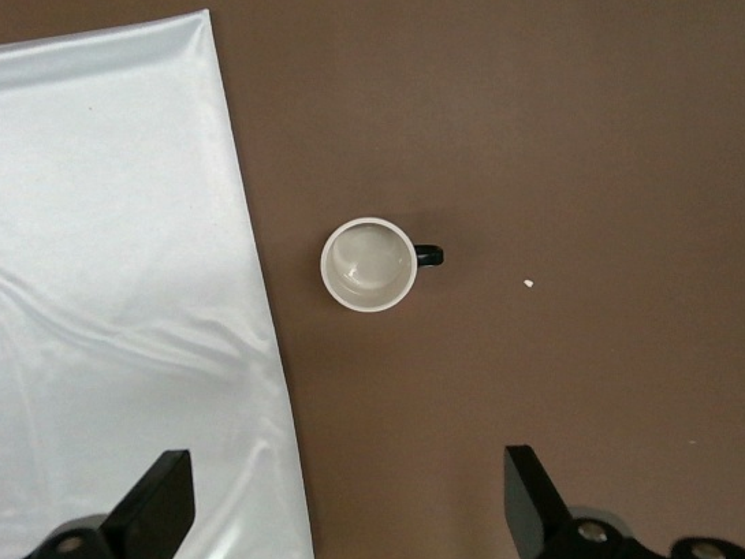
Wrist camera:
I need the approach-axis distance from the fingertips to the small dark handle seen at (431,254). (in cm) 38.9
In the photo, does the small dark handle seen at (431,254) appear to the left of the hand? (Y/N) N
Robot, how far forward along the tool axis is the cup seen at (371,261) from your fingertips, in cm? 44.8
